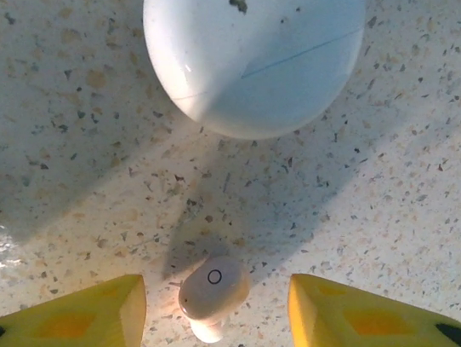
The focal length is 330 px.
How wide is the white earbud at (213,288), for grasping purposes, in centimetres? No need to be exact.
Approximately 2 centimetres.
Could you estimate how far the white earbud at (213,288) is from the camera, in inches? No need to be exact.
Somewhere near 4 inches.
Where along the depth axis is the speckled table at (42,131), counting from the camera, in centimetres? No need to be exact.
The camera is 8 centimetres from the speckled table at (42,131).
